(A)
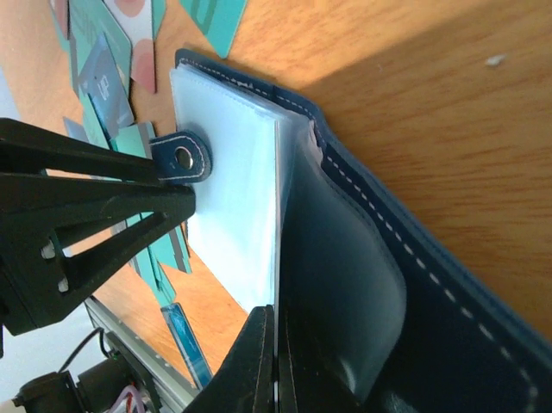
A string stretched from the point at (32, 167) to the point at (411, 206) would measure 14 cm.
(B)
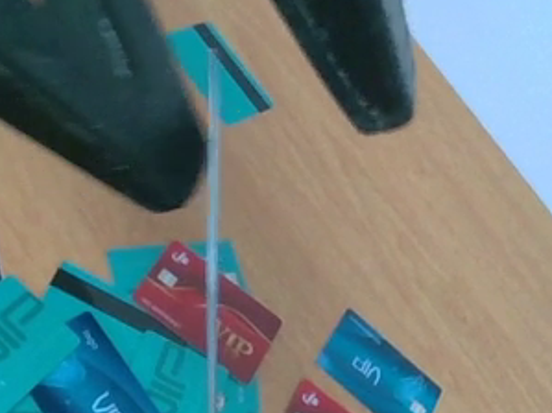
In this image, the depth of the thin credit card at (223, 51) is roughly 56 cm.
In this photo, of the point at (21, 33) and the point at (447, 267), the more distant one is the point at (447, 267).
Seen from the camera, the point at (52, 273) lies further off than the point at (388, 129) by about 31 cm.
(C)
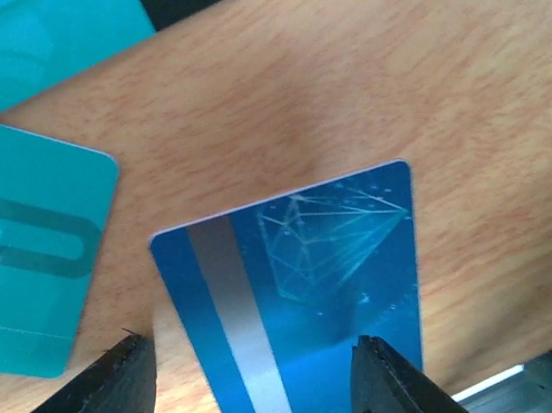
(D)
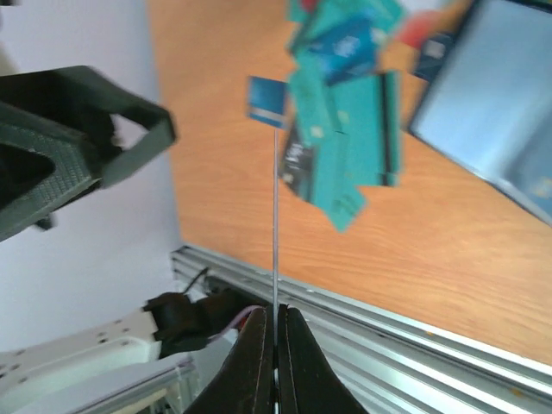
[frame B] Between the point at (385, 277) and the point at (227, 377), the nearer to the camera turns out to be the point at (227, 377).
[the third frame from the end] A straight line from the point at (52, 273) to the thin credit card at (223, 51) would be 24 cm long.
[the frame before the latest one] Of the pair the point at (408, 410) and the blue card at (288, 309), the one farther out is the blue card at (288, 309).
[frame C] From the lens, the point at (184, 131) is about 7 cm away.
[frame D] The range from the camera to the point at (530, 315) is 23 cm.
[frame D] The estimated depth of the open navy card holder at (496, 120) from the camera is 21 cm.
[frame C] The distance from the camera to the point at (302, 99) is 8 cm.
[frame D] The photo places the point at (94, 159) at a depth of 12 cm.
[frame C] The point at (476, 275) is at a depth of 11 cm.
